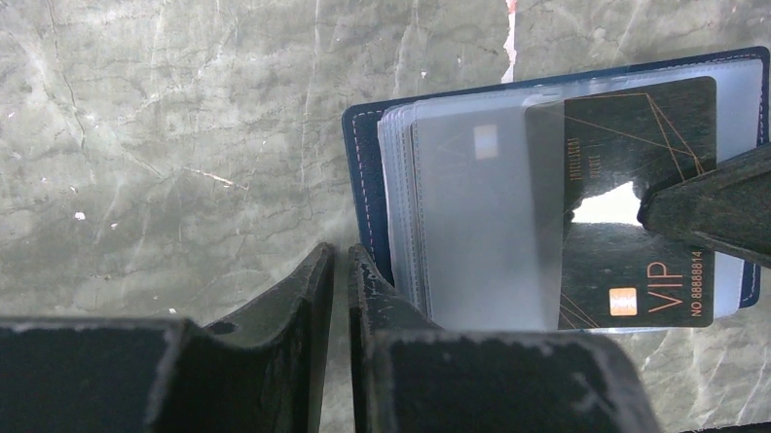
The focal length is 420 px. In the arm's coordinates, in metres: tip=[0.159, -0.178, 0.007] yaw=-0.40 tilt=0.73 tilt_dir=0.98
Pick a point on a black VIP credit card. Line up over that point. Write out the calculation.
Black VIP credit card: at (641, 131)
Where the gripper would land: (338, 248)
Gap right in the picture ≈ 0.093 m
Gap up in the picture ≈ 0.042 m
Picture right, in the arm's axes = (cos(yaw), sin(yaw)) = (cos(-0.40), sin(-0.40)) = (0.921, -0.389)
Picture up, in the arm's axes = (-sin(yaw), cos(yaw)) = (0.389, 0.921)
Move = gap right * picture right + gap up * picture up = 0.093 * (0.921, -0.389) + 0.042 * (0.389, 0.921) = (0.102, 0.003) m
Target = tip + move = (0.159, -0.178) + (0.102, 0.003) = (0.261, -0.175) m
Length of the move = sqrt(0.102^2 + 0.003^2) = 0.102 m
Already lined up (within 0.02 m)? 0.102 >= 0.02, so no
